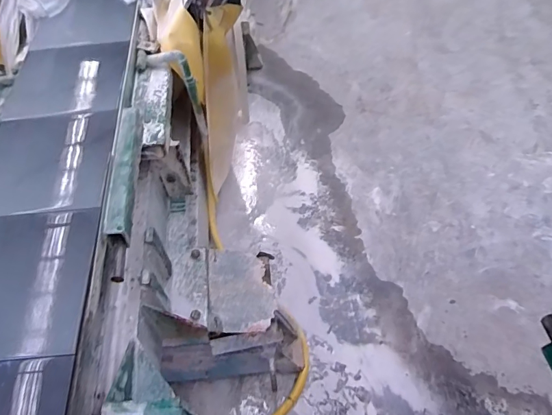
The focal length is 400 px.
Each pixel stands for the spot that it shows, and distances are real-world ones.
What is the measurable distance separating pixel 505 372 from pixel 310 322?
2.266 ft

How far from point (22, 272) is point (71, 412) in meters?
0.29

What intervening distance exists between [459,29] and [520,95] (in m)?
0.50

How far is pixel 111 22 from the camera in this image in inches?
58.72

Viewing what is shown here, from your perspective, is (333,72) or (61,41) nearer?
(61,41)

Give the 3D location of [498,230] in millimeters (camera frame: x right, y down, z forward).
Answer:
(933, 103, 1749)

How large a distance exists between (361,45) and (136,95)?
5.510 ft

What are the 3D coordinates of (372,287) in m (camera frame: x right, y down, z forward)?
(0.371, 0.313, 1.572)

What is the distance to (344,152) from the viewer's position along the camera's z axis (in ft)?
6.57

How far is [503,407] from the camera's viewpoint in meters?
1.34

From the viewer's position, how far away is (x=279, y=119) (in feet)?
7.04

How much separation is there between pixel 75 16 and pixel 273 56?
1.25m

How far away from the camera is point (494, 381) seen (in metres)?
1.39

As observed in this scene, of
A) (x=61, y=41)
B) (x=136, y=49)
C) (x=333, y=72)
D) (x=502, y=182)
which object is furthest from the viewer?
(x=333, y=72)

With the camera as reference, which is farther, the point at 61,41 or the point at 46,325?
the point at 61,41

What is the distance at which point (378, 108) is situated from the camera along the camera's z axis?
220.0 cm

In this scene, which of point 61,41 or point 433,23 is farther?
point 433,23

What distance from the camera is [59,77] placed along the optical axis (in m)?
1.54

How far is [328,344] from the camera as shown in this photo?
1423 millimetres

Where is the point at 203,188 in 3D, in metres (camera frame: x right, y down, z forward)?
(-0.291, -0.073, 1.585)

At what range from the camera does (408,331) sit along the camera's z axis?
57.74 inches

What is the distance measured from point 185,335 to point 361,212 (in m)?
1.01

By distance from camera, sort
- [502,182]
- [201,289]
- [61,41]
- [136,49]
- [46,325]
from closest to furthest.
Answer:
[46,325] < [201,289] < [136,49] < [61,41] < [502,182]
